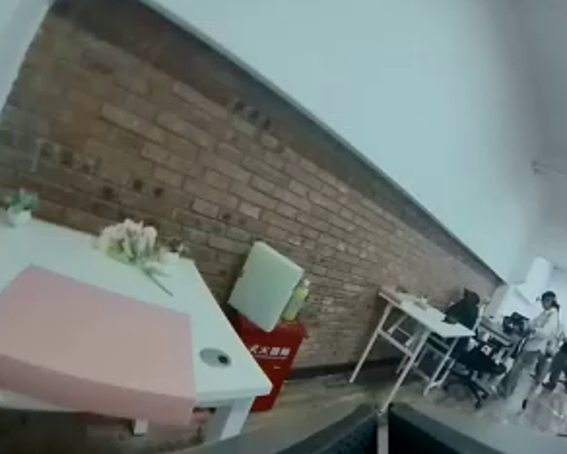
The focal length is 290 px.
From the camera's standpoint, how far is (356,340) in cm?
208.2

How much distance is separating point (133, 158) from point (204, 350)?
740 millimetres

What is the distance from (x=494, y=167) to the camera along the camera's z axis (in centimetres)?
211.4

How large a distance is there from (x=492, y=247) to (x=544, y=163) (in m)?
1.34

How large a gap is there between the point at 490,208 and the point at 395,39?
194.5 centimetres

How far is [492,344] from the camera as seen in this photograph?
8.312 ft

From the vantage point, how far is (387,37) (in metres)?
1.18

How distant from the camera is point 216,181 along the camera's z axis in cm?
120.4

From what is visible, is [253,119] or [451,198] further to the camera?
[451,198]

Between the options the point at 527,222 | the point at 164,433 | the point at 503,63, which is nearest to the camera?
the point at 164,433

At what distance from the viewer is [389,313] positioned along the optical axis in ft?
6.58

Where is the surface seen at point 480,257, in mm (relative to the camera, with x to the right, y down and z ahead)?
(2020, 278, 2576)

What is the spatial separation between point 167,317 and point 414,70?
4.913 feet

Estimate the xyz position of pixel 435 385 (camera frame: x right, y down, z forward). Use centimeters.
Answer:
(139.8, 153.9, 230.3)

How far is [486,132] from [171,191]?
214.0 cm

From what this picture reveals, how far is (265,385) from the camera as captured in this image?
55.4 cm

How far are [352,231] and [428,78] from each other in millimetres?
960

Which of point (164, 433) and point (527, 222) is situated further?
point (527, 222)

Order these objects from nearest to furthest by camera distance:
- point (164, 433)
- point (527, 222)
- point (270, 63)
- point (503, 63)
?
point (270, 63) → point (164, 433) → point (503, 63) → point (527, 222)

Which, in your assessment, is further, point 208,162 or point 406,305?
point 406,305

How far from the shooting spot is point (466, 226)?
2174mm

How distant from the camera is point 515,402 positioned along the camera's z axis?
234.9cm

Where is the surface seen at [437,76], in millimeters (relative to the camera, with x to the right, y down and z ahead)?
(796, -875, 1416)
